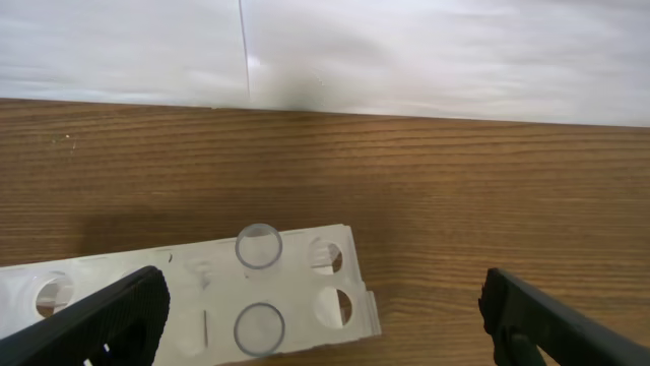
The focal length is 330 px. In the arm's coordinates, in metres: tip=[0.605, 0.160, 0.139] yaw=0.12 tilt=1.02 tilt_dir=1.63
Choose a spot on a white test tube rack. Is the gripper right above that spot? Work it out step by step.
White test tube rack: pixel (295, 290)
Going straight down, the gripper lands at: (310, 317)
Offset right in the picture ≈ -0.008 m
Offset up in the picture ≈ 0.012 m
Picture right, in the arm's axes = (cos(yaw), sin(yaw)) = (cos(0.12), sin(0.12)) = (0.993, 0.120)
Picture up, in the arm's axes = (-sin(yaw), cos(yaw)) = (-0.120, 0.993)
Move = offset right × picture right + offset up × picture up = -0.008 × (0.993, 0.120) + 0.012 × (-0.120, 0.993) = (-0.009, 0.011) m
New position = tip + move = (0.605, 0.160) + (-0.009, 0.011) = (0.596, 0.171) m
Length of the move = √((-0.009)² + 0.011²) = 0.014 m
Lined up (within 0.02 m)? 0.014 < 0.02, so yes
